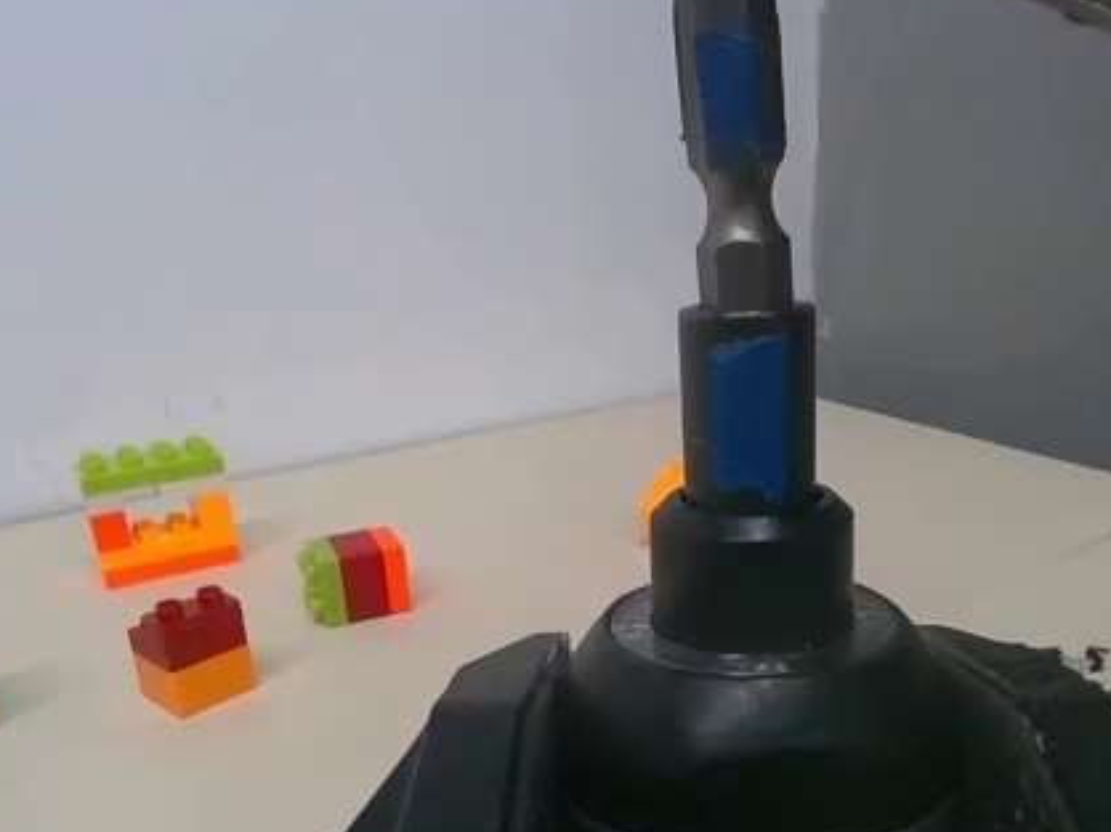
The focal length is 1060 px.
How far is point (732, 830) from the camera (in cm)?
7.6
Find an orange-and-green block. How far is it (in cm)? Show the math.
Pixel: (354, 572)
Edges: (303, 587), (407, 568)
Apparent span = √((407 - 303)² + (587 - 568)²) = 106 px
Physical span ≈ 4.3 cm
Distance = focal length × physical span / apparent span = 1060 × 4.3 / 106 = 43.0 cm
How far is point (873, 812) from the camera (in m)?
0.076
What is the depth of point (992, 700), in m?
0.078
